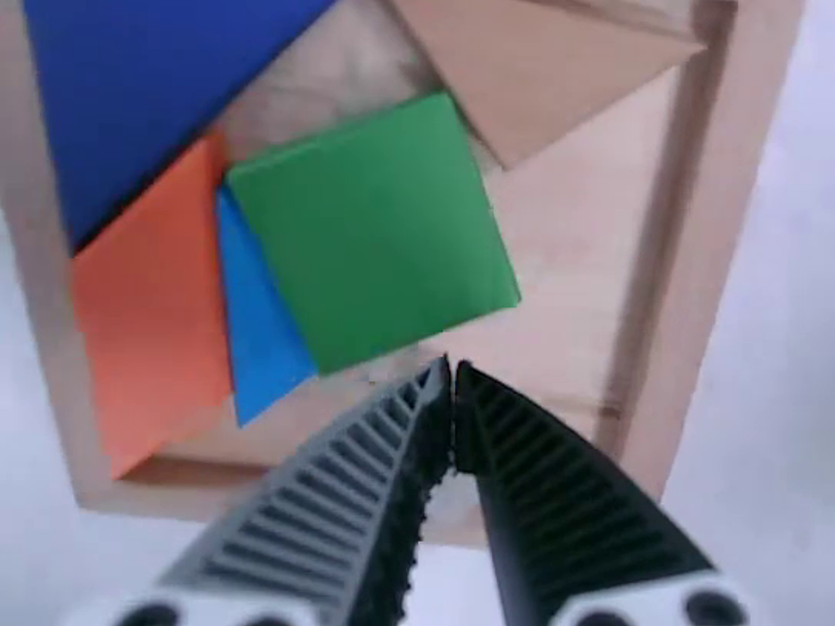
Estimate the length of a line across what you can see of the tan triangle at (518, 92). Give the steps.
Physical size ≈ 2.4 cm
Opposite edges: (501, 166), (539, 2)
Size in the image = √((539 - 501)² + (166 - 2)²) = 168 px
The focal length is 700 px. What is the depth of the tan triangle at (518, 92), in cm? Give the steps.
Distance = focal length · physical size / size in the image = 700 · 2.4 / 168 = 10.0 cm
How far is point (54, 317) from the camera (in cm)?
12.3
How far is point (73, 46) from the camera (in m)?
0.101
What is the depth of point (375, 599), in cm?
8.5
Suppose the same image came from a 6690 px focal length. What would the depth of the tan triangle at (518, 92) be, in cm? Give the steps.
Distance = focal length · physical size / size in the image = 6690 · 2.4 / 168 = 95.6 cm
